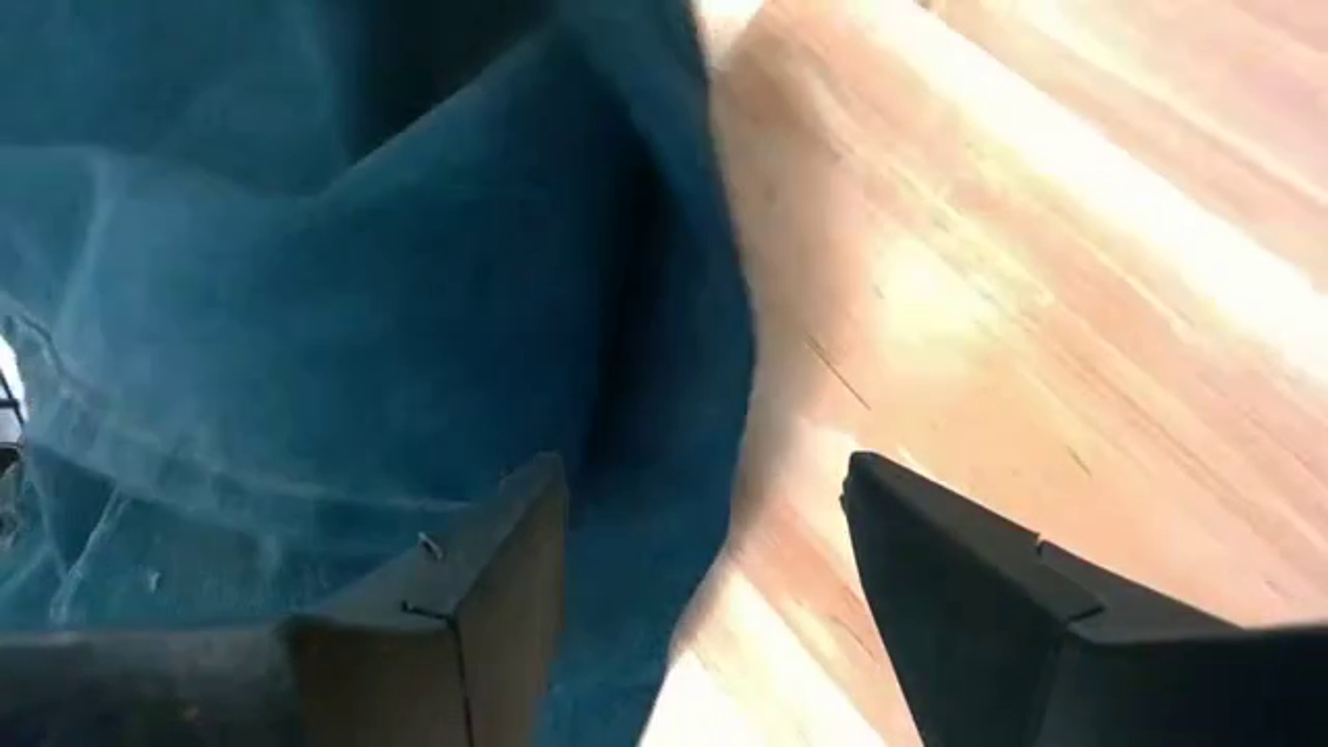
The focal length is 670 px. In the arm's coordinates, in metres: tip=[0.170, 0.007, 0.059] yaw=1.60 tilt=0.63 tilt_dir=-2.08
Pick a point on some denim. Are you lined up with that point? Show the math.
Denim: at (376, 291)
Going straight down, the gripper lands at: (844, 438)
Offset right in the picture ~ -0.080 m
Offset up in the picture ~ 0.034 m
Picture right, in the arm's axes = (cos(yaw), sin(yaw)) = (cos(1.60), sin(1.60)) = (-0.029, 1.000)
Picture up, in the arm's axes = (-sin(yaw), cos(yaw)) = (-1.000, -0.029)
Move = offset right * picture right + offset up * picture up = -0.080 * (-0.029, 1.000) + 0.034 * (-1.000, -0.029) = (-0.032, -0.081) m
Goal = tip + move = (0.170, 0.007) + (-0.032, -0.081) = (0.138, -0.074) m
Distance to move = sqrt((-0.032)**2 + (-0.081)**2) = 0.087 m
Lined up (within 0.02 m)? 0.087 >= 0.02, so no
